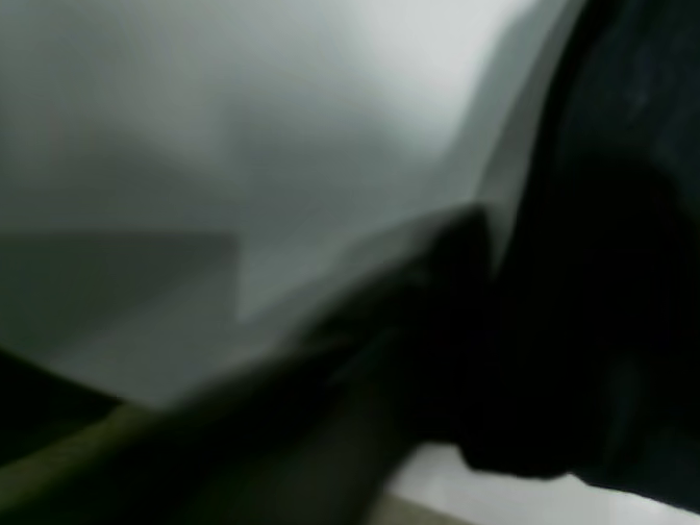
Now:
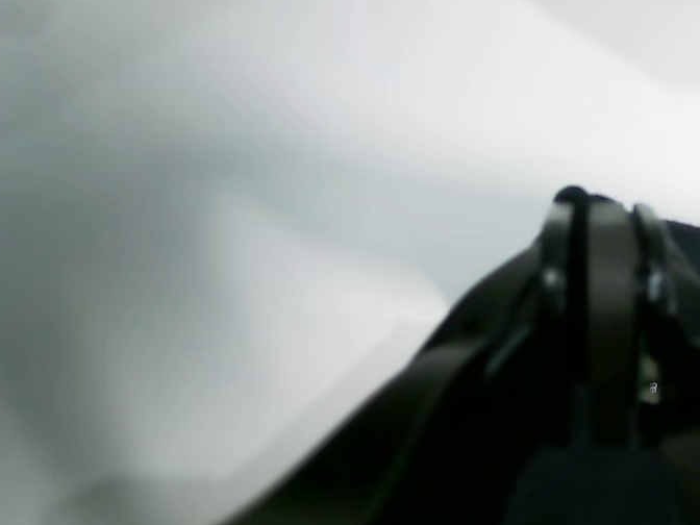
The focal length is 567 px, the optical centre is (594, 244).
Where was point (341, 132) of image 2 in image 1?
out of view
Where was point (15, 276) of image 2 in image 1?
out of view
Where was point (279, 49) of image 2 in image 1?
out of view
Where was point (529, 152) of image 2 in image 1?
out of view
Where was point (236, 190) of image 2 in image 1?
out of view
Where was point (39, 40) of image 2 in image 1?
out of view
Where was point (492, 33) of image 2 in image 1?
out of view
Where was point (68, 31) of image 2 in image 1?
out of view
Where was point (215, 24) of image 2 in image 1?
out of view
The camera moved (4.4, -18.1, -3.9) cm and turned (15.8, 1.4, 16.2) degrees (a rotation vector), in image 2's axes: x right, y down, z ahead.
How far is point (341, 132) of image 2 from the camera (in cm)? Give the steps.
In image 1: out of view, so can't triangulate
Depth by eye ~ 21.8 cm
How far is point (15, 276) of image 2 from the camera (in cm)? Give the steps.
In image 1: out of view, so can't triangulate
Depth by eye ~ 19.0 cm
